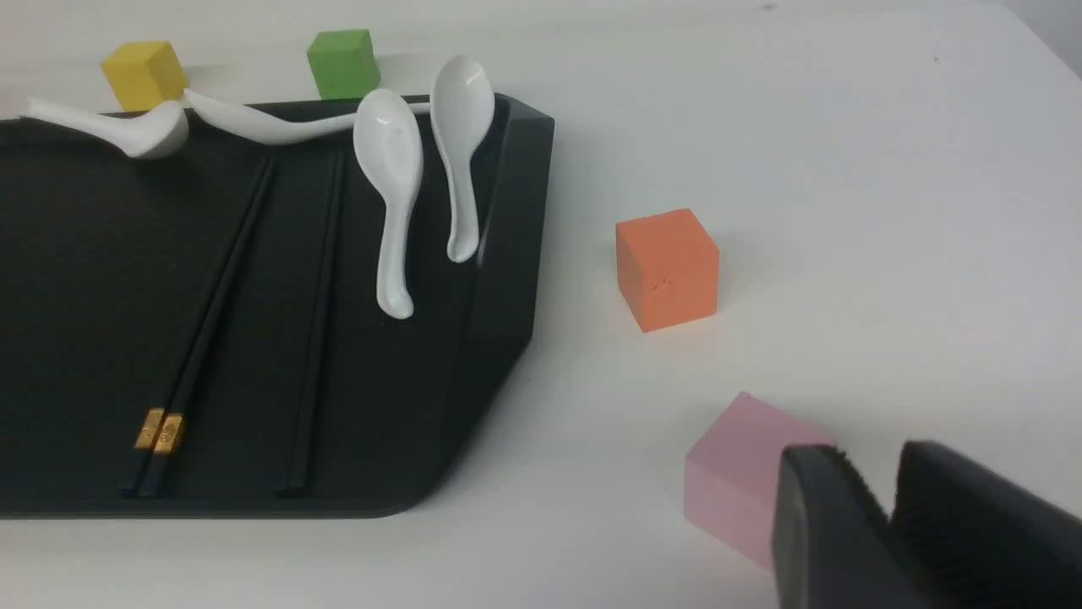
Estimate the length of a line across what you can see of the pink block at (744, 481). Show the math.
Real span: about 4.5 cm
Opposite edges: (716, 538), (781, 410)
Span in the image = sqrt((781 - 716)^2 + (538 - 410)^2) = 144 px
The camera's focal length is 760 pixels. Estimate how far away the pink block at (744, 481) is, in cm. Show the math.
Distance = focal length * real span / span in the image = 760 * 4.5 / 144 = 23.8 cm
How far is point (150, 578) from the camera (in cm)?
25.4
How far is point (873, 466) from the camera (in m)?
0.258
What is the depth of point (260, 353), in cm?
32.2
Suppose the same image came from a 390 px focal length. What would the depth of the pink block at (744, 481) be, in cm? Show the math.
Distance = focal length * real span / span in the image = 390 * 4.5 / 144 = 12.2 cm
